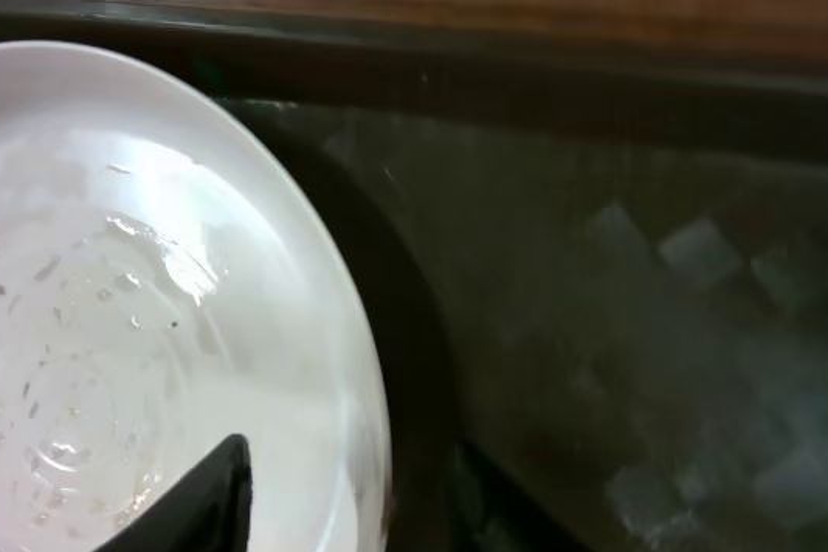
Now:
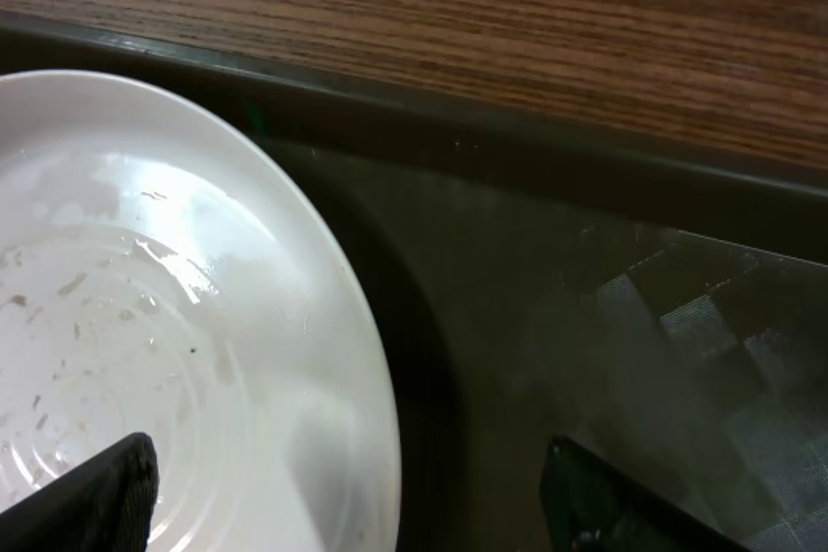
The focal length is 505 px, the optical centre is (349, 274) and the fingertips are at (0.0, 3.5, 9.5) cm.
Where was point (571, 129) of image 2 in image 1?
[546, 48]
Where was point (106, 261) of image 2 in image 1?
[79, 241]
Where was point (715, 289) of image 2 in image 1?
[714, 208]
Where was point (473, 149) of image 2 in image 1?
[444, 83]
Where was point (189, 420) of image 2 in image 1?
[177, 394]
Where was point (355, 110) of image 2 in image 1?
[313, 53]
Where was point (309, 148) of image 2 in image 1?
[273, 101]
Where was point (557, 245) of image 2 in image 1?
[541, 178]
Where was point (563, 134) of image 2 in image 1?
[538, 54]
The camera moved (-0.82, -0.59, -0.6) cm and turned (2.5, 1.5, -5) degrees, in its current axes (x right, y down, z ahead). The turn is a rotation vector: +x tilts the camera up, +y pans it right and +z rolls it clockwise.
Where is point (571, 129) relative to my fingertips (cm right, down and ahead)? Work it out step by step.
Match in image 1: (546, 48)
Lens distortion: small
With the camera's turn undone = (546, 48) rotated by (-2.5, -1.5, 5) degrees = (545, 93)
Disparity in y = 93 - 129 = -36 px
Pixels from centre = 93 - 274 = -181 px
Depth = (focal length * move down - pixels from centre * move ahead) / disparity = (505 * (-0.59) - (-181) * (-0.6)) / (-36) = (-297.95 - 108.6) / (-36) = -406.55 / (-36) = 11.3 cm
Right of the camera = (x - centre x) * depth / focal length = (571 - 349) * 11.3 / 505 = 5.0 cm
Down from the camera = (y - centre y) * depth / focal length = (129 - 274) * 11.3 / 505 = -3.2 cm
From the fingertips = (right, down, depth) - fingertips = (5.0, -3.2, 11.3) - (0.0, 3.5, 9.5) = (5.0, -6.7, 1.8) cm
Would the fingertips close on that exact spot? no
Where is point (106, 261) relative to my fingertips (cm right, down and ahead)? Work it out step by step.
Match in image 1: (79, 241)
Lens distortion: small
With the camera's turn undone = (79, 241) rotated by (-2.5, -1.5, 5) degrees = (66, 238)
Disparity in x = 66 - 106 = -40 px
Pixels from centre = 66 - 349 = -283 px
Depth = (focal length * move right - pixels from centre * move ahead) / disparity = (505 * (-0.82) - (-283) * (-0.6)) / (-40) = (-414.1 - 169.8) / (-40) = -583.9 / (-40) = 14.6 cm
Right of the camera = (x - centre x) * depth / focal length = (106 - 349) * 14.6 / 505 = -7.0 cm
Down from the camera = (y - centre y) * depth / focal length = (261 - 274) * 14.6 / 505 = -0.4 cm
From the fingertips = (right, down, depth) - fingertips = (-7.0, -0.4, 14.6) - (0.0, 3.5, 9.5) = (-7.0, -3.9, 5.1) cm
Would the fingertips close on that exact spot? no
